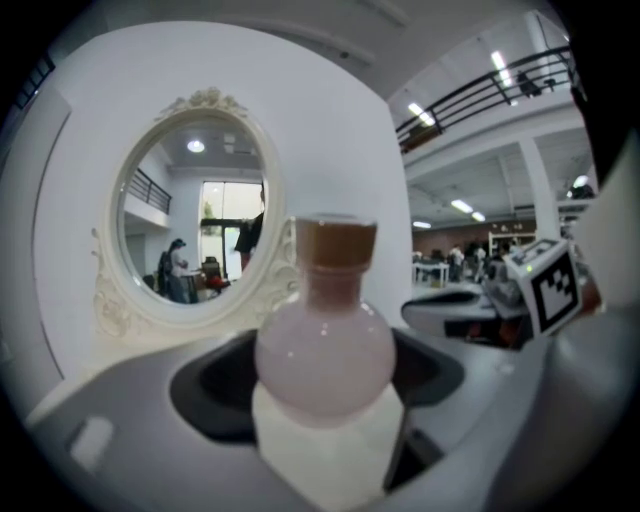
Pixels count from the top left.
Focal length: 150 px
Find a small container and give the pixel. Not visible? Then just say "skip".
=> (x=325, y=344)
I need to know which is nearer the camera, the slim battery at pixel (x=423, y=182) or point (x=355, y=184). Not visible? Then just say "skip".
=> skip
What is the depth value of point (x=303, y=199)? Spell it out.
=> Forty-five centimetres
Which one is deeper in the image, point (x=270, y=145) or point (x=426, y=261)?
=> Point (x=426, y=261)
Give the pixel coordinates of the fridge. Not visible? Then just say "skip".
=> skip
